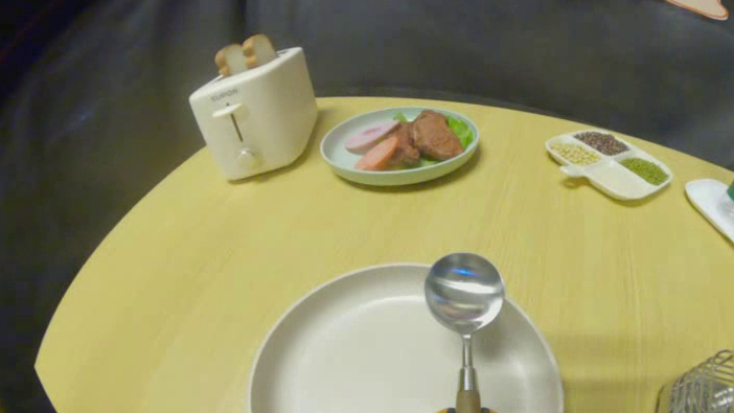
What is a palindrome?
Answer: A palindrome is a word or phrase that reads the same forwards and backwards.
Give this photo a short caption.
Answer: Breakfast items on a round table
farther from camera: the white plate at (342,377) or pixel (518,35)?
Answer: pixel (518,35)
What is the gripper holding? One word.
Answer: Spoon
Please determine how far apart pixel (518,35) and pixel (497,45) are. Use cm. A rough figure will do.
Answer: around 5 centimeters
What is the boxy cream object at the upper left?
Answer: It is a toaster with slices of bread sticking out of the top.
